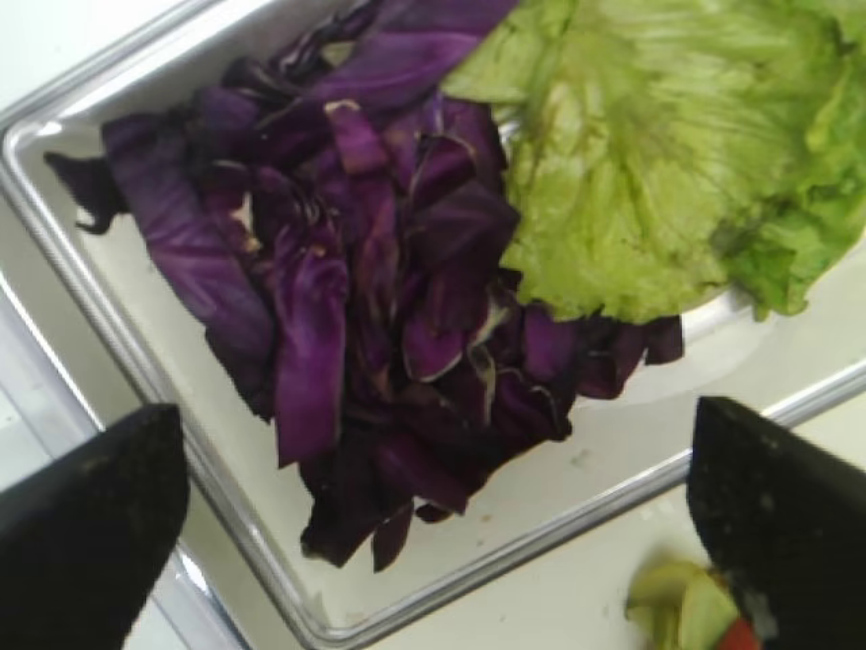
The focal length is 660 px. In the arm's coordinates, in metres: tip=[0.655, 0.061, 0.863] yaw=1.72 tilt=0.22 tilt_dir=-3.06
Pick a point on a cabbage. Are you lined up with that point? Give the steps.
Cabbage: at (367, 337)
Going straight down, the gripper lands at: (434, 374)
Gap right in the image ≈ -0.015 m
Gap up in the image ≈ 0.011 m
Image right, in the arm's axes = (cos(yaw), sin(yaw)) = (cos(1.72), sin(1.72)) = (-0.149, 0.989)
Image up, in the arm's axes = (-sin(yaw), cos(yaw)) = (-0.989, -0.149)
Move = gap right × image right + gap up × image up = -0.015 × (-0.149, 0.989) + 0.011 × (-0.989, -0.149) = (-0.009, -0.016) m
Goal = tip + move = (0.655, 0.061) + (-0.009, -0.016) = (0.646, 0.045) m
Length of the move = √((-0.009)² + (-0.016)²) = 0.018 m
Lined up (within 0.02 m)? 0.018 < 0.02, so yes
